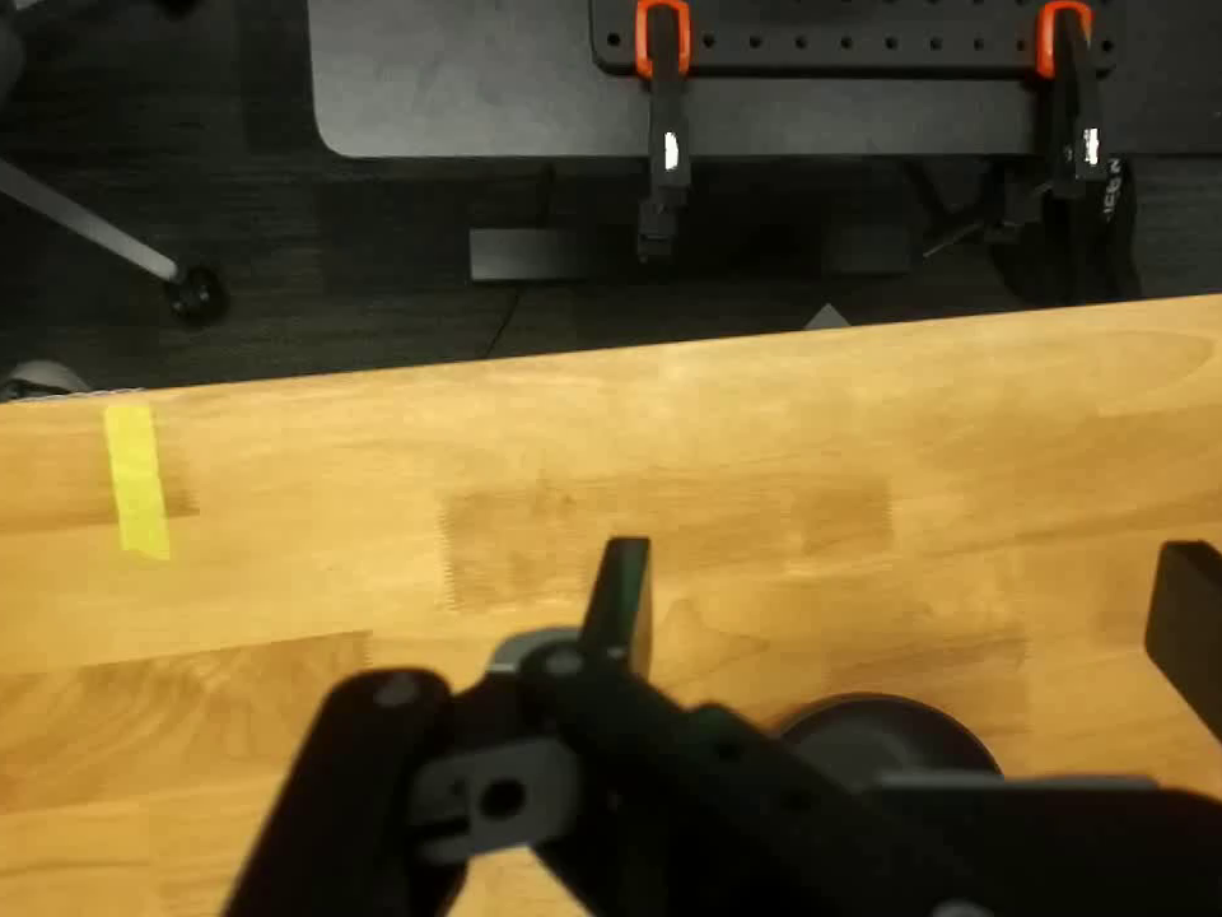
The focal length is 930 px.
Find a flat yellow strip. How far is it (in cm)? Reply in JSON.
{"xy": [136, 485], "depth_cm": 53.1}
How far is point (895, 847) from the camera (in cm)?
7.6
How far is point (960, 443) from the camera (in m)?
0.589
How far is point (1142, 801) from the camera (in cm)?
9.4
